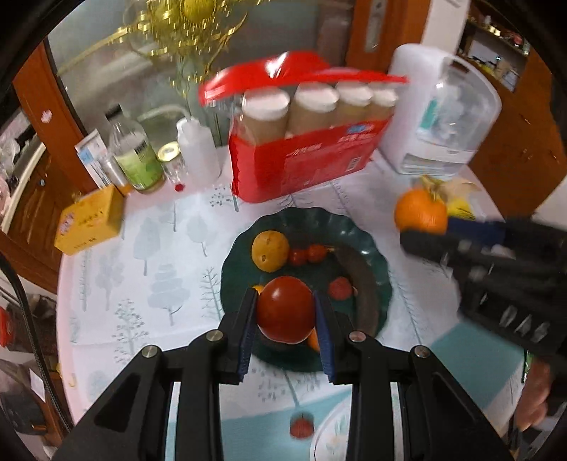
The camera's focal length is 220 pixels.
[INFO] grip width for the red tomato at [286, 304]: 3 centimetres
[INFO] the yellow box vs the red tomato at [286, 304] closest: the red tomato
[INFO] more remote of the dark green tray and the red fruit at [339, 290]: the dark green tray
